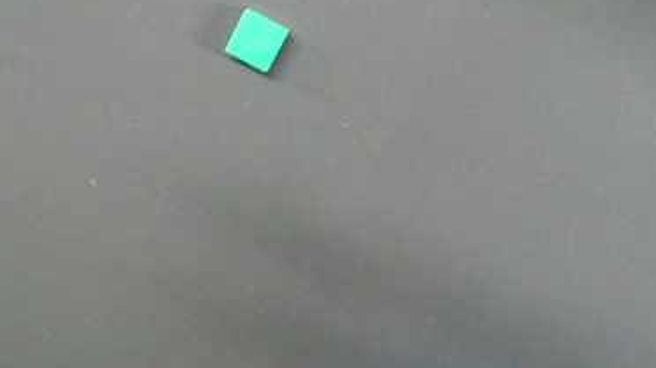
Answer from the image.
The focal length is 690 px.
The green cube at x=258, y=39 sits 50.3 centimetres from the camera.
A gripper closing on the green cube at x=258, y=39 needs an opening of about 3.6 centimetres.
